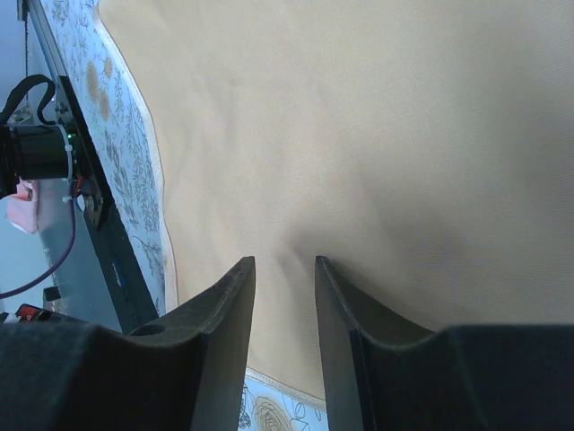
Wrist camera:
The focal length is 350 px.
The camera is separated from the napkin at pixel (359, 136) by 12.8 cm.
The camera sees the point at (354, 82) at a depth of 12.6 cm.
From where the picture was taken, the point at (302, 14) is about 14.0 cm away.
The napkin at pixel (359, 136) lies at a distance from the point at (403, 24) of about 3.7 cm.
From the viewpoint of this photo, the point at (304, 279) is 16.2 cm away.
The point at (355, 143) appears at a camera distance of 13.0 cm.
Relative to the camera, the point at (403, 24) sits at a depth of 11.1 cm.
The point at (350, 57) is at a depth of 12.7 cm.
